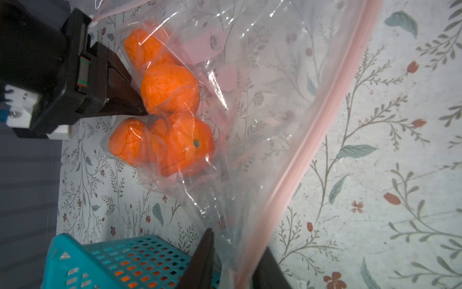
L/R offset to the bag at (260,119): 1.4 inches to the right
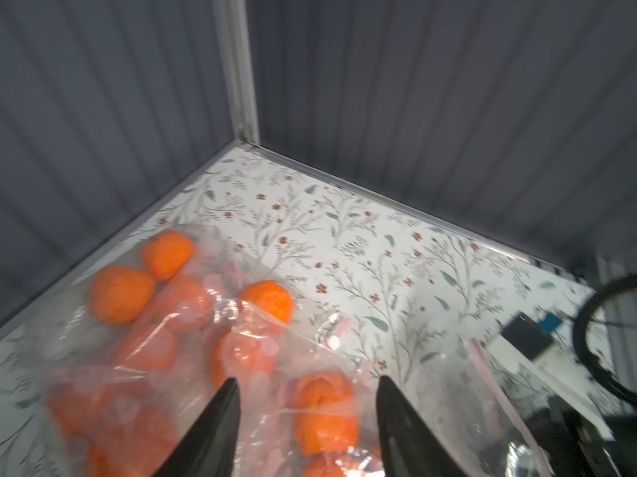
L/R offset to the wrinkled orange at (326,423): 0.7 inches to the right
